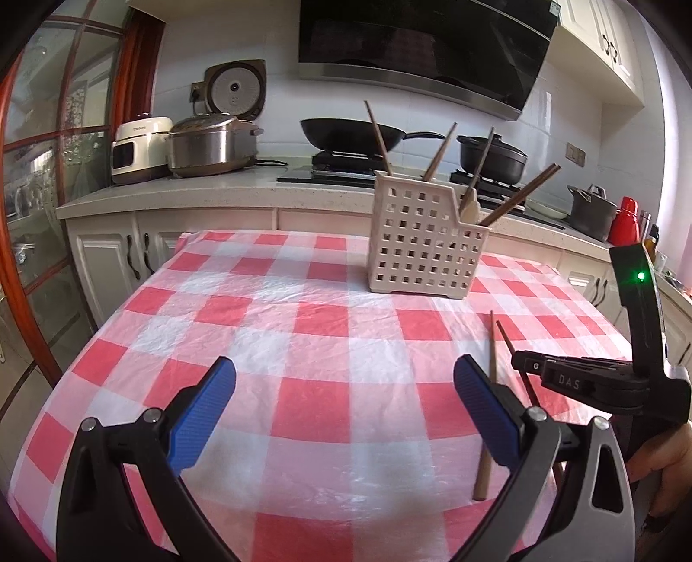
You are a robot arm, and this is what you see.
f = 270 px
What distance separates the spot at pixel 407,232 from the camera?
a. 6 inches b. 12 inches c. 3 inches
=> b
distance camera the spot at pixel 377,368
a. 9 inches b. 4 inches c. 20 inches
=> a
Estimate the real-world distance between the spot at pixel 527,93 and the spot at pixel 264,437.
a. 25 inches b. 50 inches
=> b
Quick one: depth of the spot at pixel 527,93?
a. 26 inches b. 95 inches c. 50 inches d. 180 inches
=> a
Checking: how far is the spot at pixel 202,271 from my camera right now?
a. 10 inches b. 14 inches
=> b
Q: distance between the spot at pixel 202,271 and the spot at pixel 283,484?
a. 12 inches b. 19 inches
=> a
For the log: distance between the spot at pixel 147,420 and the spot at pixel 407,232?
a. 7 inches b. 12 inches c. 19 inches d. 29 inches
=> b
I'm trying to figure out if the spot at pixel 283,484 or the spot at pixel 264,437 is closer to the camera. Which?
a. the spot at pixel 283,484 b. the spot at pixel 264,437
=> a
